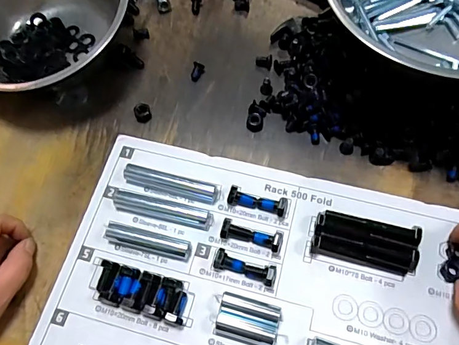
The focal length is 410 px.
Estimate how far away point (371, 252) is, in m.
0.34
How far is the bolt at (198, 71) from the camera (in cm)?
43.7
